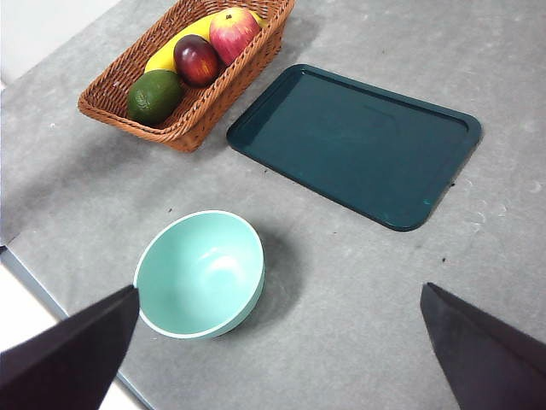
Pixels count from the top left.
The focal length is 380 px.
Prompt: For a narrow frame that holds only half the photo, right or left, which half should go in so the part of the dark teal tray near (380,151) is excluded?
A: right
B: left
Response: B

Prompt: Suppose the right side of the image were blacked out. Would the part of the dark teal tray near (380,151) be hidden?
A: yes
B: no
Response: A

